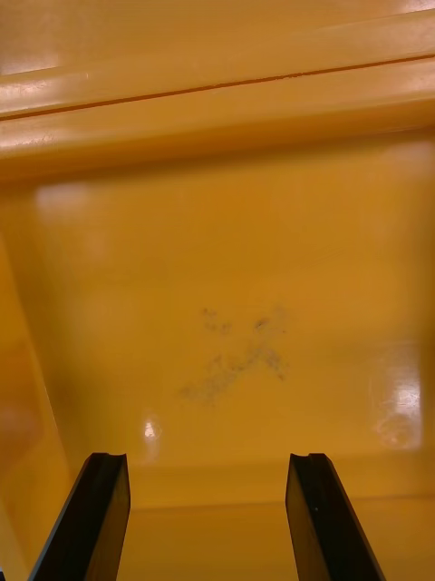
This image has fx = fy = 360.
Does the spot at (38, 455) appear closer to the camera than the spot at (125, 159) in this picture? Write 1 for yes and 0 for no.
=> 0
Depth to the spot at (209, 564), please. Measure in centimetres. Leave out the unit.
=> 24.8
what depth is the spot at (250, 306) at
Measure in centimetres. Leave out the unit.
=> 23.5
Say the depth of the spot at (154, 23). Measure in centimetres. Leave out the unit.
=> 19.1
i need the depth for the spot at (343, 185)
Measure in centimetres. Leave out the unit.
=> 21.1
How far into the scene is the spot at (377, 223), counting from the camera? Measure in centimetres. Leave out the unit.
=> 21.6
